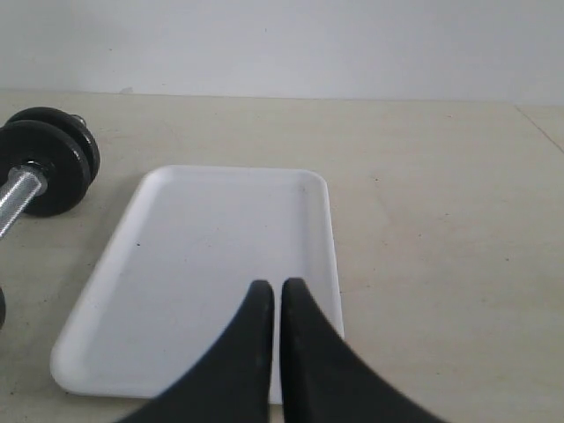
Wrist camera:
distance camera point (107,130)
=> about 22.3 inches
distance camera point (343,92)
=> about 25.9 inches
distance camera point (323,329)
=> about 3.5 inches
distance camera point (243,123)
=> about 23.4 inches
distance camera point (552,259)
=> about 15.3 inches
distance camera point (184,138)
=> about 21.8 inches
